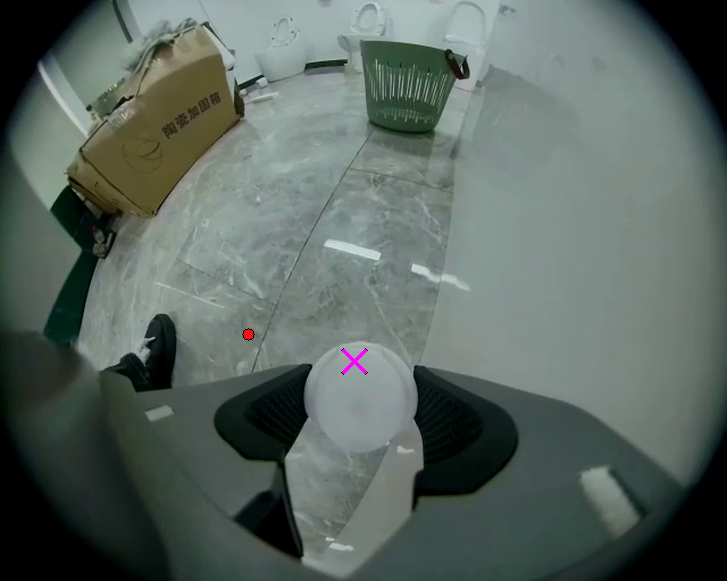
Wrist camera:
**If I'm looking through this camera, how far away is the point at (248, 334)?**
283 millimeters

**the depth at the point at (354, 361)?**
81 millimeters

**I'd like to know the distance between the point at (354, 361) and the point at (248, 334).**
302 millimeters

